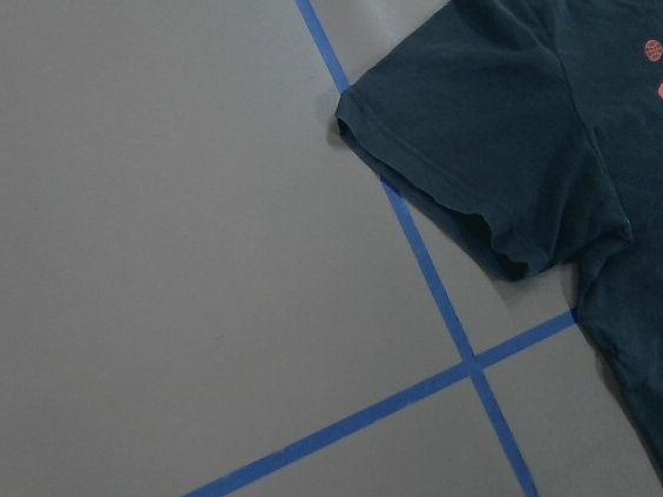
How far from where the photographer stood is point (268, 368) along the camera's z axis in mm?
333

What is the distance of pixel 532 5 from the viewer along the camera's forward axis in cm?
44.3

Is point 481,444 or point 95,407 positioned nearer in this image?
point 95,407

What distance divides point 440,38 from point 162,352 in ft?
1.002

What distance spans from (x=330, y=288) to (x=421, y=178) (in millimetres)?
103

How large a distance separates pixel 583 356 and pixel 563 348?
0.015 metres

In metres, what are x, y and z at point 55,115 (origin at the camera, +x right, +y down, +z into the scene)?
(-0.178, -0.086, 0.353)

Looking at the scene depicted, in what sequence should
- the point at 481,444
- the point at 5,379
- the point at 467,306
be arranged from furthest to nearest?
the point at 467,306 > the point at 481,444 > the point at 5,379

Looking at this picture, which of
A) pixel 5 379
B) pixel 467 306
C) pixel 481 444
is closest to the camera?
pixel 5 379

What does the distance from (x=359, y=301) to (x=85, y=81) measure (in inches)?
9.19

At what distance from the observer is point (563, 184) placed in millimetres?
397

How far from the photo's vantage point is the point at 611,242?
38.7 cm

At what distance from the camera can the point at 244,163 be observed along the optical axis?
0.367m

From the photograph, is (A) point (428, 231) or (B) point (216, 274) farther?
(A) point (428, 231)

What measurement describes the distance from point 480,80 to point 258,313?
243 mm

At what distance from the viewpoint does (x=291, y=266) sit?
353 mm

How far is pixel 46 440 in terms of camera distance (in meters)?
0.302

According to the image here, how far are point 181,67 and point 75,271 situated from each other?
0.512ft

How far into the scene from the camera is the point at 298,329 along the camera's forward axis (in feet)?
1.125

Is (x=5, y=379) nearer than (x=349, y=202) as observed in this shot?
Yes

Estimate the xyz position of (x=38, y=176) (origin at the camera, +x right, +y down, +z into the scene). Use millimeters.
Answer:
(-183, -45, 341)

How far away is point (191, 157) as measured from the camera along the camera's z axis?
0.362 m

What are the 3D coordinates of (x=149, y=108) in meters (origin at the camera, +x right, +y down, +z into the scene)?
(-0.122, -0.094, 0.366)
